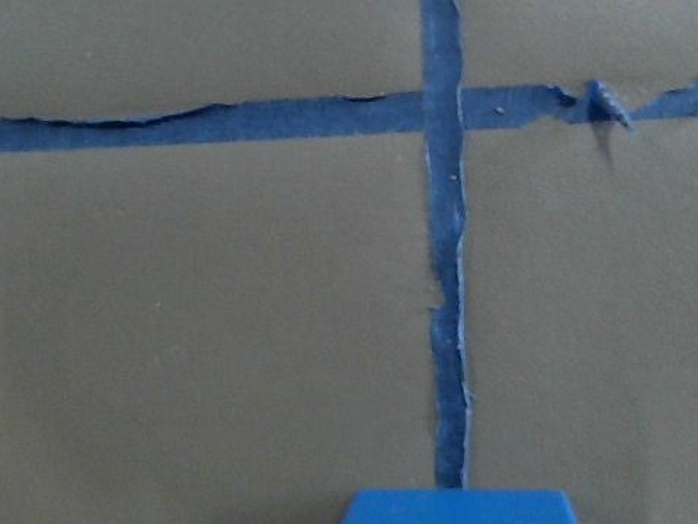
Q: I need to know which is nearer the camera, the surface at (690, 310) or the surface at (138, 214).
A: the surface at (690, 310)
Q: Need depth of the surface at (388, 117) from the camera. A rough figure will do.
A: about 6 inches
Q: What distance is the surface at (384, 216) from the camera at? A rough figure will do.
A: about 6 inches
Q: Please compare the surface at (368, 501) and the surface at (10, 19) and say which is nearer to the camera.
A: the surface at (368, 501)
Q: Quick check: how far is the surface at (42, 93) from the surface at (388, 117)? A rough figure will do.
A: about 4 inches
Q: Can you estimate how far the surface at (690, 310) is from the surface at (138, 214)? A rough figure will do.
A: about 5 inches
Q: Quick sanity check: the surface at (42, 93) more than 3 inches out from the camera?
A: yes
